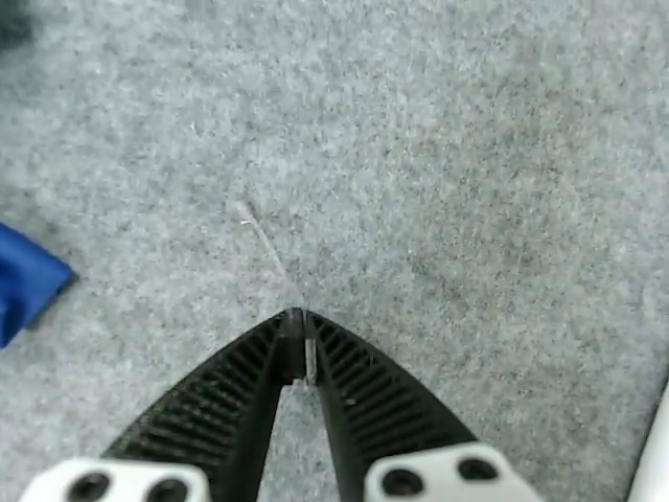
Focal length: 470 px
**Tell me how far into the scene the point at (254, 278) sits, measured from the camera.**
I'd say 147mm.

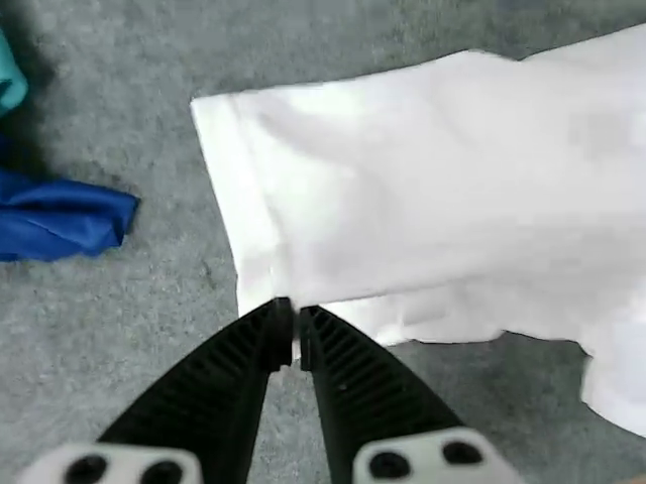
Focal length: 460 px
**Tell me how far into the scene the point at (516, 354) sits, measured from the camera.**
I'd say 247mm.

